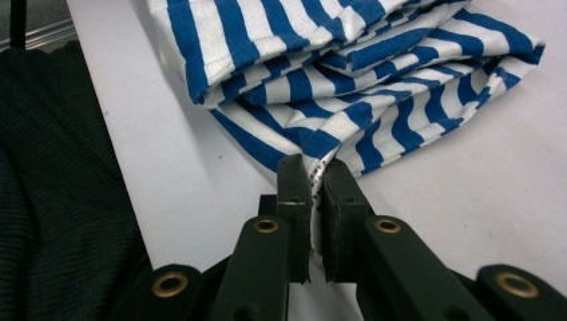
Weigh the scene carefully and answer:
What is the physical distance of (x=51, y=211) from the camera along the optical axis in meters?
0.18

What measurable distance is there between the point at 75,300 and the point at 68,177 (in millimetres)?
85

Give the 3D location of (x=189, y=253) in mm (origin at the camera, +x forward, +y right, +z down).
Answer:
(118, -38, 38)

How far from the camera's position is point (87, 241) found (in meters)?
0.18

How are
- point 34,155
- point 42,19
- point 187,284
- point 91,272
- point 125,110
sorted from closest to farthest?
point 187,284 → point 125,110 → point 91,272 → point 34,155 → point 42,19

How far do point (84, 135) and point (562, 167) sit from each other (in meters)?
0.30

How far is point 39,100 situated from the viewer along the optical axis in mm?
228

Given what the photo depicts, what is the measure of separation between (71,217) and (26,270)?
35mm

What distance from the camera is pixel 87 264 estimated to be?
6.66 inches

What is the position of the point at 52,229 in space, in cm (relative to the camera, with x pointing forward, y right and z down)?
(17.6, -14.1, 4.2)

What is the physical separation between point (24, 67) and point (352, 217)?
12.28 inches

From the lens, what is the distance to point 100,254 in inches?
6.80

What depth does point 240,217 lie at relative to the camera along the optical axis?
116mm

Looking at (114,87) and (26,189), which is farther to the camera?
(26,189)

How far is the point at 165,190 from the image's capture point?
0.13 m

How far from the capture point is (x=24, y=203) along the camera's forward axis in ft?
0.58

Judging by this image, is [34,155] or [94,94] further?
[94,94]
